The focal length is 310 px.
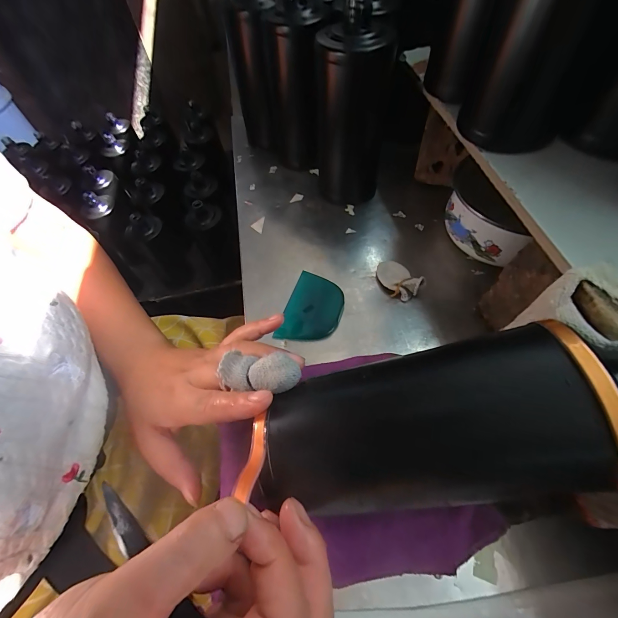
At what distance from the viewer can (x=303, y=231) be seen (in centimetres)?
39.2

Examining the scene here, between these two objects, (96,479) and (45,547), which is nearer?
(45,547)

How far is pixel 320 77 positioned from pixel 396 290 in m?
0.235

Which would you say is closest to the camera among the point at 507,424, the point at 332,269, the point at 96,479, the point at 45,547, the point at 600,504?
the point at 507,424

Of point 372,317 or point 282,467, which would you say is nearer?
point 282,467

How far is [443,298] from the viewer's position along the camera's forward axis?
34.7 cm

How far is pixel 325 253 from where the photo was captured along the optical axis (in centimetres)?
36.9

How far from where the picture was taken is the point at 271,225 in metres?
0.398

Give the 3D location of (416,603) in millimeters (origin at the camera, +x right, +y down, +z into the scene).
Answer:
(73, 199, 206)

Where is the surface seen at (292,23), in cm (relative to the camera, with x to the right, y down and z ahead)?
(-1.7, -29.6, 31.6)

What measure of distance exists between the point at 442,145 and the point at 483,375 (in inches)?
12.65

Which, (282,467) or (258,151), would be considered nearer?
(282,467)

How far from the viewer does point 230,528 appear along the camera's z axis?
0.403ft

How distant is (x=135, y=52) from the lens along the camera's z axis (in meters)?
1.253

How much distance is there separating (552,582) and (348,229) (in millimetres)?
354

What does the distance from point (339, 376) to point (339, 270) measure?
18.9cm

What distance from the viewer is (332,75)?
0.302 metres

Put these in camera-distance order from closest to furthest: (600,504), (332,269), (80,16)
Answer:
(600,504) → (332,269) → (80,16)

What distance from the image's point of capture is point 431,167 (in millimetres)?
392

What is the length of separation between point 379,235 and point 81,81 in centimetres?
166.5

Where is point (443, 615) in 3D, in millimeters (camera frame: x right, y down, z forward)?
(89, 203, 202)

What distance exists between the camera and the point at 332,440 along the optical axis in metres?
0.172

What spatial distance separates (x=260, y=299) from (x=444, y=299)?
208mm
